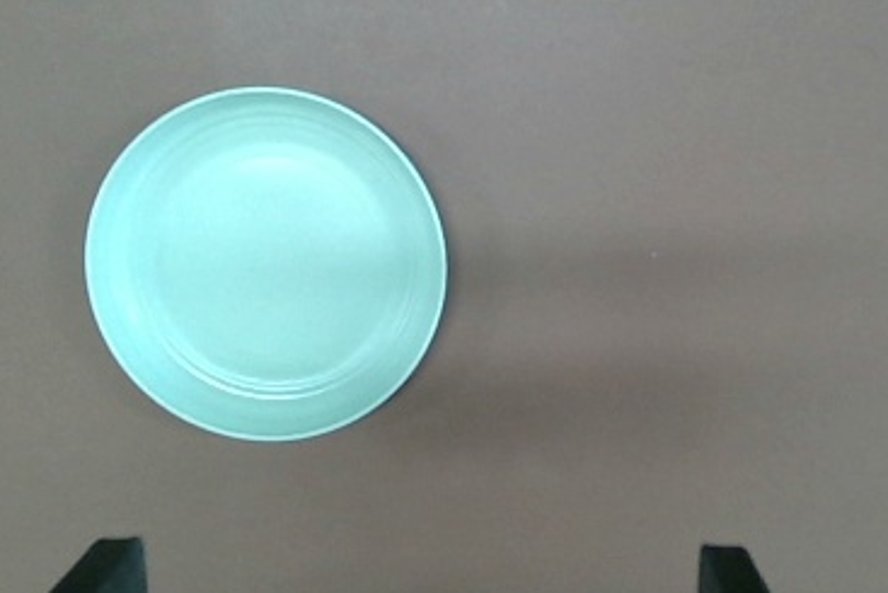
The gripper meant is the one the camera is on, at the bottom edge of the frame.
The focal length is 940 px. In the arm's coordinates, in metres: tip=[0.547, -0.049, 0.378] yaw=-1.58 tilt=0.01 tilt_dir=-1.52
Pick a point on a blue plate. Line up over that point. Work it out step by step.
Blue plate: pixel (262, 257)
Spot straight below the gripper: (459, 253)
Offset right in the picture ≈ -0.112 m
Offset up in the picture ≈ 0.000 m
Picture right, in the arm's axes = (cos(yaw), sin(yaw)) = (cos(-1.58), sin(-1.58)) = (-0.009, -1.000)
Picture up, in the arm's axes = (-sin(yaw), cos(yaw)) = (1.000, -0.009)
Move = offset right * picture right + offset up * picture up = -0.112 * (-0.009, -1.000) + 0.000 * (1.000, -0.009) = (0.001, 0.112) m
Target = tip + move = (0.547, -0.049) + (0.001, 0.112) = (0.548, 0.063) m
Distance to move = sqrt(0.001^2 + 0.112^2) = 0.112 m
Lined up already (within 0.02 m)? 0.112 >= 0.02, so no
